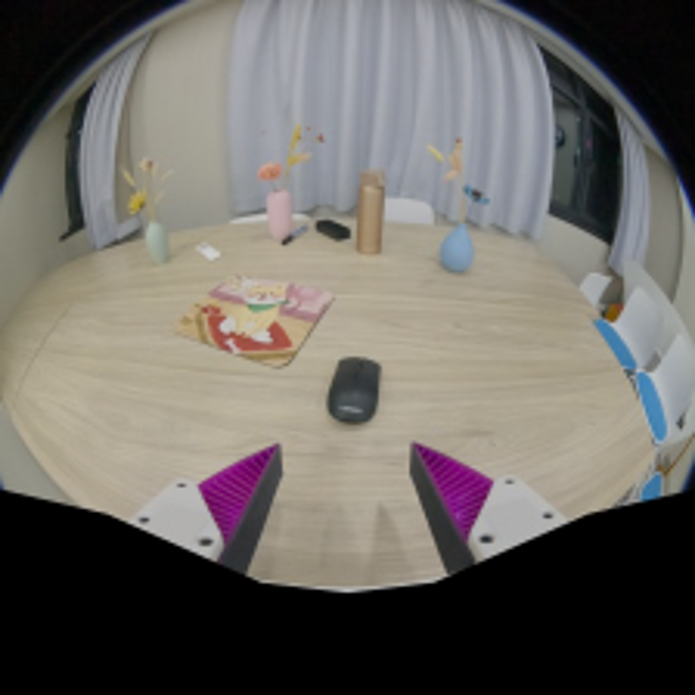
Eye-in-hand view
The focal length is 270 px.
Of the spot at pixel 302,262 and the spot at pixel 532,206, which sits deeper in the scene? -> The spot at pixel 532,206
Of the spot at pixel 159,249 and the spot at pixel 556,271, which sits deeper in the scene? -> The spot at pixel 556,271
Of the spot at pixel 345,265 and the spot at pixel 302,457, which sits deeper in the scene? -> The spot at pixel 345,265
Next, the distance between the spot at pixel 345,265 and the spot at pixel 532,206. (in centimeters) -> 134.7 centimeters
